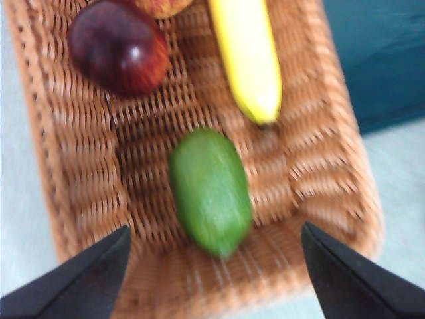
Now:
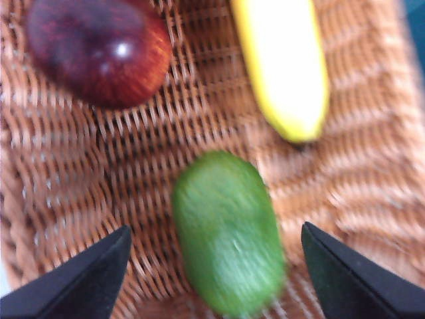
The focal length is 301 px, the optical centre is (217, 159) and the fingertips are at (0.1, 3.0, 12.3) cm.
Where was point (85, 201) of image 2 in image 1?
[101, 172]
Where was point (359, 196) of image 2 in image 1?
[308, 167]
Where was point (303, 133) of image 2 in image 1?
[265, 116]
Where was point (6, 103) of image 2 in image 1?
[50, 89]
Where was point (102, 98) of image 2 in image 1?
[121, 88]
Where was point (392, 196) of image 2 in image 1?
[329, 163]
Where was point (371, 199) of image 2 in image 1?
[316, 168]
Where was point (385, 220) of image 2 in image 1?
[326, 183]
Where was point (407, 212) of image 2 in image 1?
[339, 173]
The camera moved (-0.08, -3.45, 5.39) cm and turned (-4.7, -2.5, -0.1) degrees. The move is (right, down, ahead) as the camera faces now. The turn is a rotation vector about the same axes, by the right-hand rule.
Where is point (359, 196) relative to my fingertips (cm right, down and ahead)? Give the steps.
Same point in image 1: (308, 167)
Lens distortion: small
With the camera's turn undone = (308, 167) rotated by (4.7, 2.5, 0.1) degrees = (323, 142)
Parallax in y = 142 - 196 = -54 px
Pixels from centre = 142 - 159 = -17 px
Depth = (focal length · move down - pixels from centre · move ahead) / parallax = (301 · (-3.45) - (-17) · 5.39) / (-54) = (-1038.45 - (-91.63)) / (-54) = -946.82 / (-54) = 17.5 cm
Right of the camera = (x - centre x) · depth / focal length = (359 - 217) · 17.5 / 301 = 8.3 cm
Down from the camera = (y - centre y) · depth / focal length = (196 - 159) · 17.5 / 301 = 2.2 cm
From the fingertips = (right, down, depth) - fingertips = (8.3, 2.2, 17.5) - (0.1, 3.0, 12.3) = (8.2, -0.8, 5.2) cm
Is that point where the fingertips would close? no
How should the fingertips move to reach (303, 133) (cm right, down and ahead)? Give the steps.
Same point in image 1: (265, 116)
Lens distortion: small
With the camera's turn undone = (265, 116) rotated by (4.7, 2.5, 0.1) degrees = (280, 90)
Parallax in y = 90 - 133 = -43 px
Pixels from centre = 90 - 159 = -69 px
Depth = (focal length · move down - pixels from centre · move ahead) / parallax = (301 · (-3.45) - (-69) · 5.39) / (-43) = (-1038.45 - (-371.91)) / (-43) = -666.54 / (-43) = 15.5 cm
Right of the camera = (x - centre x) · depth / focal length = (303 - 217) · 15.5 / 301 = 4.4 cm
Down from the camera = (y - centre y) · depth / focal length = (133 - 159) · 15.5 / 301 = -1.3 cm
From the fingertips = (right, down, depth) - fingertips = (4.4, -1.3, 15.5) - (0.1, 3.0, 12.3) = (4.3, -4.3, 3.2) cm
Is that point where the fingertips would close? no
